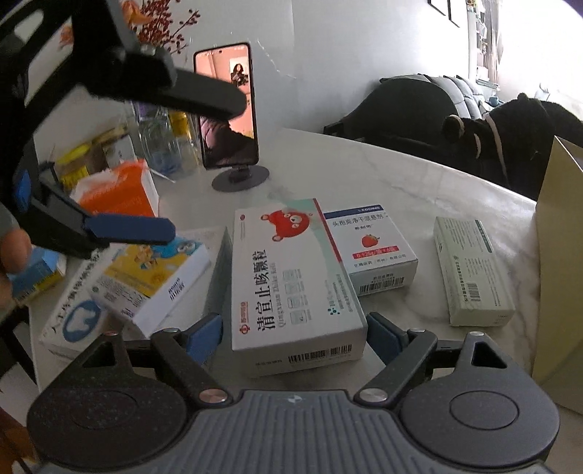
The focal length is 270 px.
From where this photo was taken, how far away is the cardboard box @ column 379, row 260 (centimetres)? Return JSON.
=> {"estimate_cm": 18.9}
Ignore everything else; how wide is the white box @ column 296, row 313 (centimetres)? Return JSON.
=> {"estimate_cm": 7.2}
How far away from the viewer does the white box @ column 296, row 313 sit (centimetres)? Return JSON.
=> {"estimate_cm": 14.9}
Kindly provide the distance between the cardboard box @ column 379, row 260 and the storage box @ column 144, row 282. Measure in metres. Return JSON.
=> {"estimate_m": 0.163}
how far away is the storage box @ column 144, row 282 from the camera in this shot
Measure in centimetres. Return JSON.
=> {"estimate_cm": 16.1}
